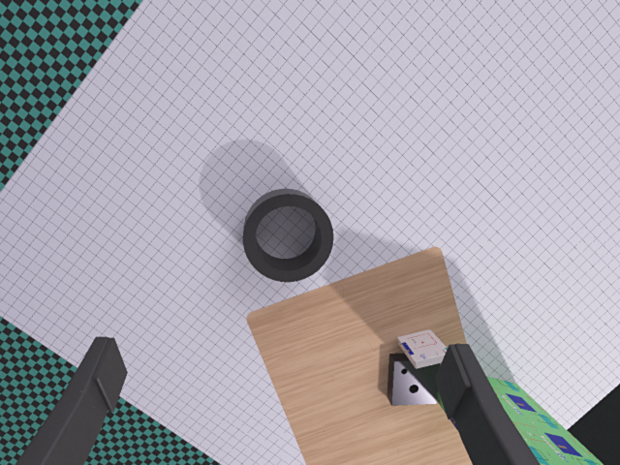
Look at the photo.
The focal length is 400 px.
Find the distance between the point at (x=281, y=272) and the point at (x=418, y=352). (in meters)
about 0.204 m
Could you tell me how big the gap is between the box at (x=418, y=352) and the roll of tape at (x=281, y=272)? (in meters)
about 0.164 m
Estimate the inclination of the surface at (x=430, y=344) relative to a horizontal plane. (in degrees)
about 90°
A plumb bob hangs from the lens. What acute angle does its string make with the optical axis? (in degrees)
about 16°
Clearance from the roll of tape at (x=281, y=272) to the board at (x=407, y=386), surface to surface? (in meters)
about 0.176 m
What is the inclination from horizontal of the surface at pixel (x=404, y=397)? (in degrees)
about 0°
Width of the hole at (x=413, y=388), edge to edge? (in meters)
about 0.013 m
